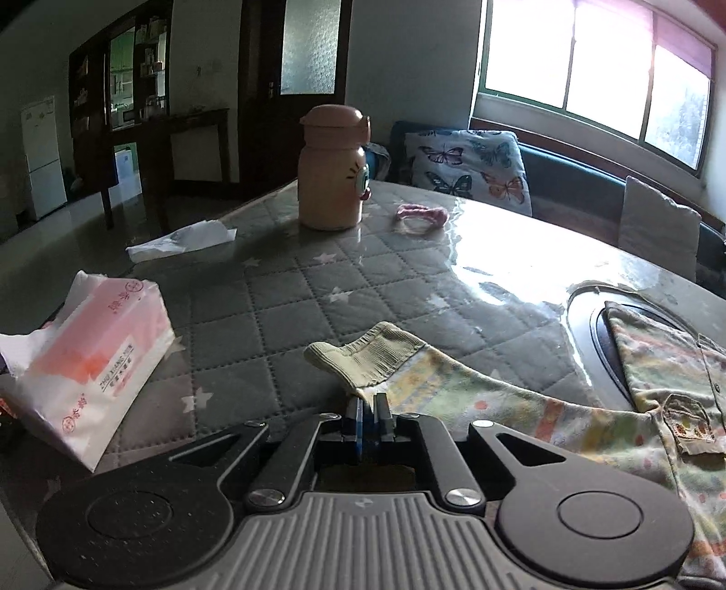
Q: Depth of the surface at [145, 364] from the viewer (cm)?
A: 19.5cm
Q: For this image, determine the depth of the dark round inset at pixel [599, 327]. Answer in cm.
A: 29.8cm
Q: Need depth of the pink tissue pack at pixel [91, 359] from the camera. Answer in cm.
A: 14.2cm
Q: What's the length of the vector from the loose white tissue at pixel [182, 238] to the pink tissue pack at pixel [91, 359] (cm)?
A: 26.4cm
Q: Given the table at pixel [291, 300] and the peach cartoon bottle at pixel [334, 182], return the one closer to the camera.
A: The table
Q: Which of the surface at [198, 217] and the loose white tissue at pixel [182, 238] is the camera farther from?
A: The surface at [198, 217]
